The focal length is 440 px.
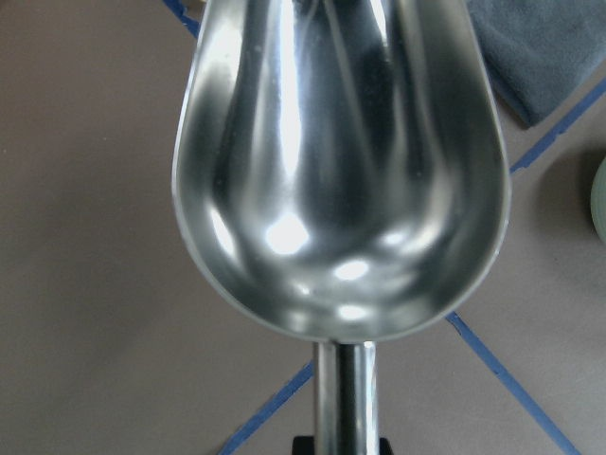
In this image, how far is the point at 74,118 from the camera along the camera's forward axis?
0.315 m

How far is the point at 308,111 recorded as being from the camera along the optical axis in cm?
15.4

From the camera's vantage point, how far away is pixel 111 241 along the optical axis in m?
0.318

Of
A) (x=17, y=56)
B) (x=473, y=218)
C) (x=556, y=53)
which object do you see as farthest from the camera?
(x=556, y=53)

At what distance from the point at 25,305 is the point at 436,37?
12.35 inches

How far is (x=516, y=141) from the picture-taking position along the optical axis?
0.367 m

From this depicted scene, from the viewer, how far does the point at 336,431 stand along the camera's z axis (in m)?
0.112

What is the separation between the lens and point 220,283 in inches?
5.60

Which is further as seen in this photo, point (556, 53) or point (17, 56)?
point (556, 53)

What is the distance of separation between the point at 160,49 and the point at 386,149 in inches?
9.51

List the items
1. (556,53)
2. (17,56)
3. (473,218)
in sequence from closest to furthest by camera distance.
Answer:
(473,218)
(17,56)
(556,53)

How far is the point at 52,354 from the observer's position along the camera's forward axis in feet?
1.022

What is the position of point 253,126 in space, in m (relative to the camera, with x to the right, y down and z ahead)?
(-0.018, -0.035, 0.153)

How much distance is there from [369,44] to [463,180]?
0.059 meters

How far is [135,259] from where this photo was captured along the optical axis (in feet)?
1.052

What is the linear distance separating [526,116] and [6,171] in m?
0.401

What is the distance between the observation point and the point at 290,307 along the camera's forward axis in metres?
0.142

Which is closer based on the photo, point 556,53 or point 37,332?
point 37,332

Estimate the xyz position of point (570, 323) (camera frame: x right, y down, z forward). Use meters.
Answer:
(0.227, 0.083, 0.373)

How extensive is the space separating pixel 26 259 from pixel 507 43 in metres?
0.398

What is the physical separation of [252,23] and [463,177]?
0.300 ft

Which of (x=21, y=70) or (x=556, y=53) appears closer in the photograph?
(x=21, y=70)

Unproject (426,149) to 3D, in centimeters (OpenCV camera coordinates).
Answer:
(4.3, -2.7, 15.5)
